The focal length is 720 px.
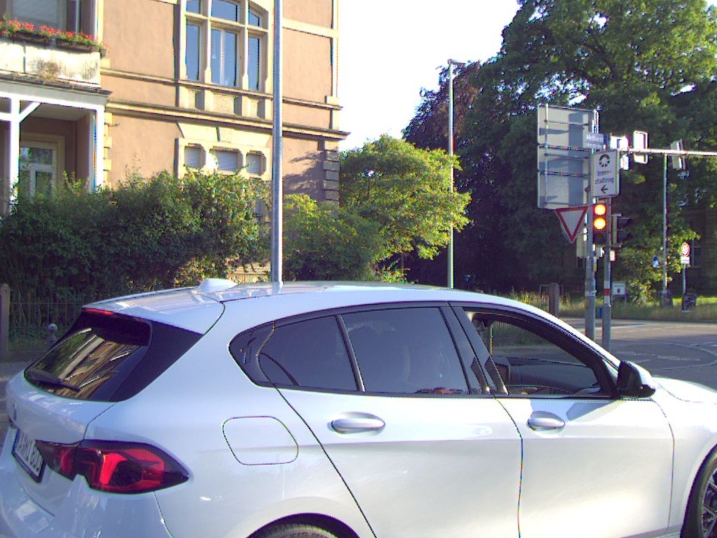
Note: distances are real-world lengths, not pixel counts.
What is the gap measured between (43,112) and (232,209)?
646cm

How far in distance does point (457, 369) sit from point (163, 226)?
11.4 meters

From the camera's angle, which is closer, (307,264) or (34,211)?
(34,211)

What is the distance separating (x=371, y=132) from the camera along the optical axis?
24808 millimetres

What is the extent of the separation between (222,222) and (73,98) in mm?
4767

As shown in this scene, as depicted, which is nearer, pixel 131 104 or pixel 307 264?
pixel 307 264

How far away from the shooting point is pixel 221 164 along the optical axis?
19872 mm

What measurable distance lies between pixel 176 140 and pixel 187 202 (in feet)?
12.9

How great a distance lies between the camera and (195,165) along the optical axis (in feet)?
55.4

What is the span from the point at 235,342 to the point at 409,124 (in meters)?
65.2

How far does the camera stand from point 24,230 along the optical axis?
43.8ft

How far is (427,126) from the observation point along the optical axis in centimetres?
6601

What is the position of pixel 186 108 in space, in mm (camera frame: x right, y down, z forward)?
(-4605, -4084, 18909)

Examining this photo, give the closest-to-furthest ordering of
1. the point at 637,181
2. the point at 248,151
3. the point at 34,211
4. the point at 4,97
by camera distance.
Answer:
1. the point at 34,211
2. the point at 4,97
3. the point at 248,151
4. the point at 637,181

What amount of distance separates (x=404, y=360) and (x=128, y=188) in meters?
12.1

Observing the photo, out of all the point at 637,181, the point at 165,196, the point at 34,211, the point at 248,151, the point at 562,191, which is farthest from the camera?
the point at 637,181

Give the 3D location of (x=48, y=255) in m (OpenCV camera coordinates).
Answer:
(-6.22, -0.27, 14.02)

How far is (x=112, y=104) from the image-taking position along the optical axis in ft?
58.6

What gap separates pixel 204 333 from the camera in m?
2.55

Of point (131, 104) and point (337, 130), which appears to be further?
point (337, 130)

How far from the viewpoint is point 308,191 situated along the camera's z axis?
2140 cm

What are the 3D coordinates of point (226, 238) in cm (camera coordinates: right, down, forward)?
(-297, -64, 1590)

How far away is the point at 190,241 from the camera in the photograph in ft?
50.0
